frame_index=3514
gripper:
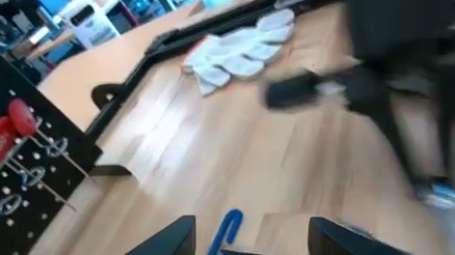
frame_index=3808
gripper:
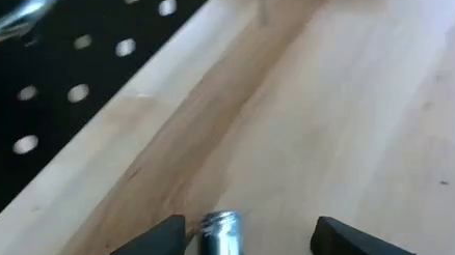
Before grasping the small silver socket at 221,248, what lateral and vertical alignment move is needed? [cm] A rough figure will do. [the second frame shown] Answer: 1 cm left and 0 cm down, roughly.
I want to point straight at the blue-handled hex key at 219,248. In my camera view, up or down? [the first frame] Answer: It has to go down to point at the blue-handled hex key at 219,248.
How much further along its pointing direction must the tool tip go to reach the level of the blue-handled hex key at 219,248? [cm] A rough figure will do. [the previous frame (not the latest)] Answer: 14 cm in the pointing direction.
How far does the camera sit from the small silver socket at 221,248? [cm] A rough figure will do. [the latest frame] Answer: About 10 cm from the camera.
